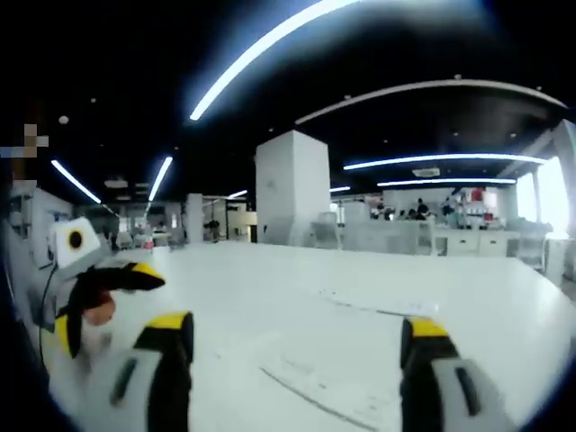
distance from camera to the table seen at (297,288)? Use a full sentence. The table seen at (297,288) sits 46.3 centimeters from the camera.
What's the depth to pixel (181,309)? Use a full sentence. Pixel (181,309) has a depth from the camera of 31.5 centimeters.
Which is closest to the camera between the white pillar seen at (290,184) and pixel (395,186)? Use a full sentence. The white pillar seen at (290,184) and pixel (395,186) differ in depth, and the closer of them is the white pillar seen at (290,184).
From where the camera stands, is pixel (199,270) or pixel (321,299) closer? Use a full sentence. Between pixel (199,270) and pixel (321,299), the one that comes first in depth is pixel (321,299).
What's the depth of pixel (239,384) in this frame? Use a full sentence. Seen from the camera, pixel (239,384) lies at a depth of 14.8 centimeters.
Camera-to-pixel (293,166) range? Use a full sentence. Pixel (293,166) lies at roughly 263.9 centimeters from the camera.
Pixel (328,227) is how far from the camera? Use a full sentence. Relative to the camera, pixel (328,227) sits at a depth of 233.8 centimeters.
